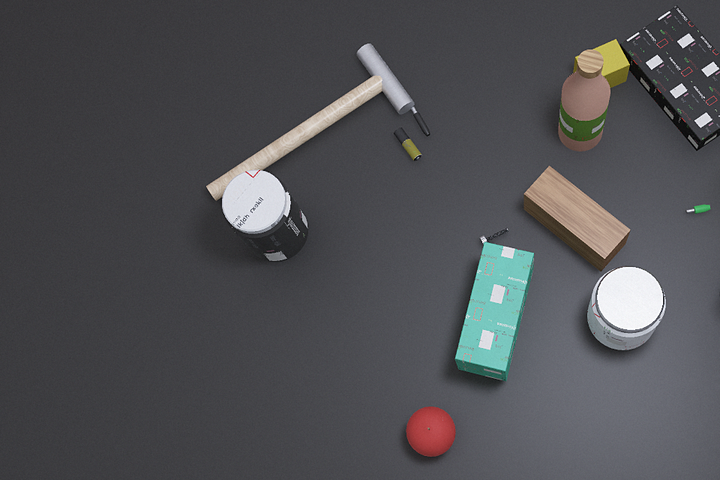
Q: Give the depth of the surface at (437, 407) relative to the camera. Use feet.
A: 4.7 ft
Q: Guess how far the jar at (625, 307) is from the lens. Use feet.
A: 4.4 ft
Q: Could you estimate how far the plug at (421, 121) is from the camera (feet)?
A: 5.1 ft
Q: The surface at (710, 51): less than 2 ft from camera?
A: no
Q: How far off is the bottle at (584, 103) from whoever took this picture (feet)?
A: 4.5 ft
